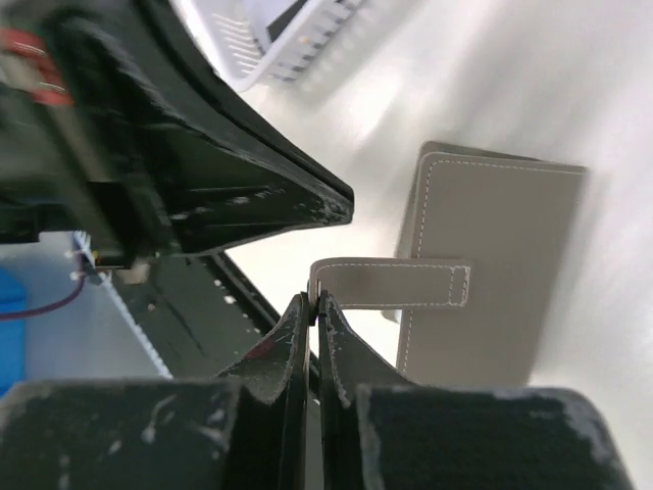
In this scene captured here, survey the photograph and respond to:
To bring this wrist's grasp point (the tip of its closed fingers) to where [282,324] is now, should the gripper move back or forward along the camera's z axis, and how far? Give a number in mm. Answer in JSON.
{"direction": "back", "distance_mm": 39}

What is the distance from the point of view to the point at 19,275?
0.57 meters

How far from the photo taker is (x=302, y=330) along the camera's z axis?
0.10 meters

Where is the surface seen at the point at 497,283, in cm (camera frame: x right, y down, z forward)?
(7.7, 1.6, 18.0)

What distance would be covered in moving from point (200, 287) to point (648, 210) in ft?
0.99

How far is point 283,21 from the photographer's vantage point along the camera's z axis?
259 mm

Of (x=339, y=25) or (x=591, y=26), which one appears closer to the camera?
(x=591, y=26)

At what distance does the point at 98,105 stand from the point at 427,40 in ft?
0.56

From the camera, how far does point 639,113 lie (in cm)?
16.5

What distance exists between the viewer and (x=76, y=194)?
0.13 metres

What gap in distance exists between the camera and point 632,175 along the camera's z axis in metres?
0.17

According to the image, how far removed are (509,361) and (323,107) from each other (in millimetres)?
182

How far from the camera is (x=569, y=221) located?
7.17 inches

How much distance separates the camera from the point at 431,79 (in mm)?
214

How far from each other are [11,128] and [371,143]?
0.17 m

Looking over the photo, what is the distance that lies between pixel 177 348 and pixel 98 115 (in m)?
0.28

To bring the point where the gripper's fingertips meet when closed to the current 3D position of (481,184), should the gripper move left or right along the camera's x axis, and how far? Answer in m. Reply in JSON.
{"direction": "right", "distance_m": 0.071}

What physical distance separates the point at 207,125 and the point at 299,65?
0.14 m

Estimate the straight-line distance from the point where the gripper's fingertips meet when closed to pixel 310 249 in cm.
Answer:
12.4

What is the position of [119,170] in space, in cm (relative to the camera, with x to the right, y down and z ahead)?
(-7.0, -2.6, 13.5)

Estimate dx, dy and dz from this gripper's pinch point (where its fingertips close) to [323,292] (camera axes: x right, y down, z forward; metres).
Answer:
(0.003, -0.005, -0.007)

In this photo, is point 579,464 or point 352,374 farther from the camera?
point 352,374

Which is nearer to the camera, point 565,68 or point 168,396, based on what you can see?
point 168,396

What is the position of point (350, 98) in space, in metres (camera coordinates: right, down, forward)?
(0.015, -0.091, 0.243)

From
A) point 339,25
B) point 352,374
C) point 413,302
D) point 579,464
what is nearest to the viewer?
point 579,464

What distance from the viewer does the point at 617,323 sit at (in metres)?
0.17

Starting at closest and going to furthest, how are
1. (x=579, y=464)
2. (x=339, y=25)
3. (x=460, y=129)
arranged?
(x=579, y=464)
(x=460, y=129)
(x=339, y=25)
